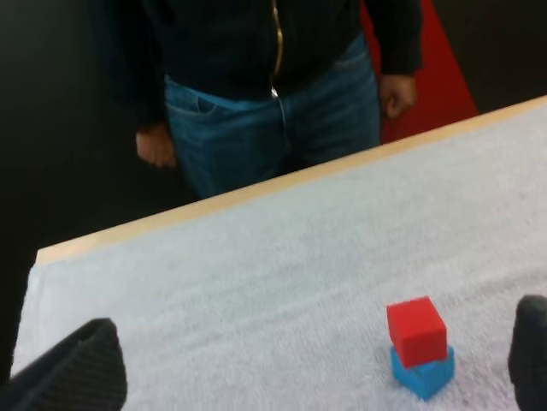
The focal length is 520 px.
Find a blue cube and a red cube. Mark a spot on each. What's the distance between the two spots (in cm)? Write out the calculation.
Blue cube: pixel (424, 380), depth ≈ 44.1 cm
Red cube: pixel (416, 325), depth ≈ 43.3 cm
Offset in the image plane ≈ 4.8 cm
Depth offset = 44.1 - 43.3 = 0.8 cm
Total distance = sqrt(offset in the image plane^2 + depth offset^2) = sqrt(4.8^2 + 0.8^2) = 4.9 cm
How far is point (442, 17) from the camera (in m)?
1.023
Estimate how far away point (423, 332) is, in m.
0.426
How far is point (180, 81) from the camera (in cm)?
82.0
